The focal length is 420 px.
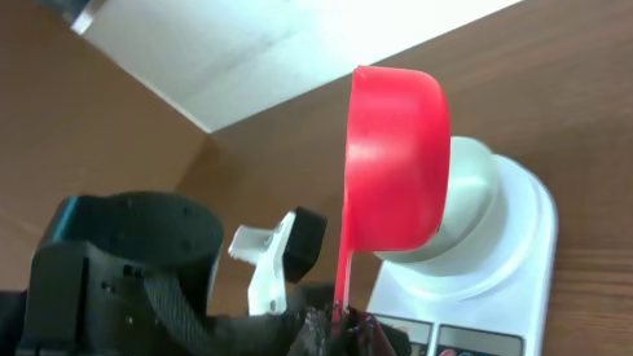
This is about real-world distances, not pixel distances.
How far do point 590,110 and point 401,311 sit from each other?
25.4cm

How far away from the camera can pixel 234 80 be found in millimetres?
925

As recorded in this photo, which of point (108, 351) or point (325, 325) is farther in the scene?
point (108, 351)

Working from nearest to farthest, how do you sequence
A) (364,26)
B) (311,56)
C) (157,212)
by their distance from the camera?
(157,212) → (364,26) → (311,56)

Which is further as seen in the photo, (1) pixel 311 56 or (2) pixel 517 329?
(1) pixel 311 56

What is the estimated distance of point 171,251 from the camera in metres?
0.172

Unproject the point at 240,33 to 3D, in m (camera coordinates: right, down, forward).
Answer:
(-0.142, -0.273, 0.803)

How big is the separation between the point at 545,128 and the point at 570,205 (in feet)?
0.317

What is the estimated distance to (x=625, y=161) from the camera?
1.048 ft

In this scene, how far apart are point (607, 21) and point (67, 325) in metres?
0.528

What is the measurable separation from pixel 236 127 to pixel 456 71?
60.4 centimetres

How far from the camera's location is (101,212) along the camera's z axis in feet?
0.596

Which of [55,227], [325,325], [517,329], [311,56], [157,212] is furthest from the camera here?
[311,56]

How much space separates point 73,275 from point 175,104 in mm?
987

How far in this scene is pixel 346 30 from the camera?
2.319ft

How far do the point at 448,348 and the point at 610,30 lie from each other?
365 millimetres

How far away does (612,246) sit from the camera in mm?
289

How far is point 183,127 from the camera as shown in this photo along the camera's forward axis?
1.097m

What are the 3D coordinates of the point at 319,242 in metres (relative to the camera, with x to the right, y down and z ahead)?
(0.002, 0.045, 0.295)

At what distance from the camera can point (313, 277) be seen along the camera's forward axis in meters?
0.496

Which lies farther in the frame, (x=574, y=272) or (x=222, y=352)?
(x=574, y=272)

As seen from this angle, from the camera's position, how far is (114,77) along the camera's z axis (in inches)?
39.75

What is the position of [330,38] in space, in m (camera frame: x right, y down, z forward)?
(0.026, -0.243, 0.732)
